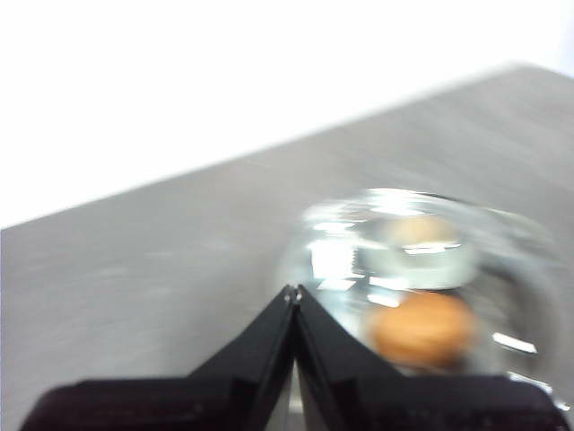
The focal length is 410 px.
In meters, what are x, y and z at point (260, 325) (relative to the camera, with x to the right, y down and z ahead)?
(-0.008, 0.027, 0.100)

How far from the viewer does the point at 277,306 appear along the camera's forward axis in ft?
0.366

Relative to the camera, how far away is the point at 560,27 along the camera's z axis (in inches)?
37.14

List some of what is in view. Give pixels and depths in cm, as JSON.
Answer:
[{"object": "potato", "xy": [423, 329], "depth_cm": 36.3}]

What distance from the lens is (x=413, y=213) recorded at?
0.429 m

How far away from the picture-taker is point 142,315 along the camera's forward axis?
52.4cm

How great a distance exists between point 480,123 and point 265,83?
421mm

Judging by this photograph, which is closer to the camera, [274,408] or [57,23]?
[274,408]

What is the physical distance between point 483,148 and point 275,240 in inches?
16.39

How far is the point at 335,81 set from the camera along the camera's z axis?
0.817 m

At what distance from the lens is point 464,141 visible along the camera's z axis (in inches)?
29.58

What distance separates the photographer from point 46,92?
23.75 inches

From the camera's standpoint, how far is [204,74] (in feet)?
2.274

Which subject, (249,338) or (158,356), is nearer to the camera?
(249,338)

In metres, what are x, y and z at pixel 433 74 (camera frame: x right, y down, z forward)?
(0.314, -0.319, 0.918)

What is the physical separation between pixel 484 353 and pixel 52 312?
1.711ft

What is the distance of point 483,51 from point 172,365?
0.929 metres

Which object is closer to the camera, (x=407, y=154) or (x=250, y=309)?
(x=250, y=309)
